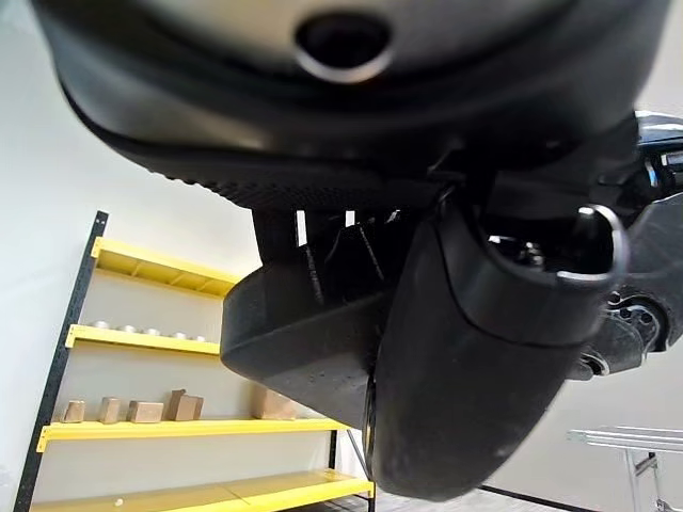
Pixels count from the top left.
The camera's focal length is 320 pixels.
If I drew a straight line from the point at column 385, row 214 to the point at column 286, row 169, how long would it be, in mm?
48 millimeters
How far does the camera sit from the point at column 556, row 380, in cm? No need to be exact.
8 centimeters
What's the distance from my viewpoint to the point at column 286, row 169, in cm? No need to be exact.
7 centimeters
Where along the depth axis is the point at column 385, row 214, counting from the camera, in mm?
107 millimeters
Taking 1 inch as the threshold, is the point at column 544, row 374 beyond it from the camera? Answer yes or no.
Yes
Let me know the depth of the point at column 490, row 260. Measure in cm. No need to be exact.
7 centimeters
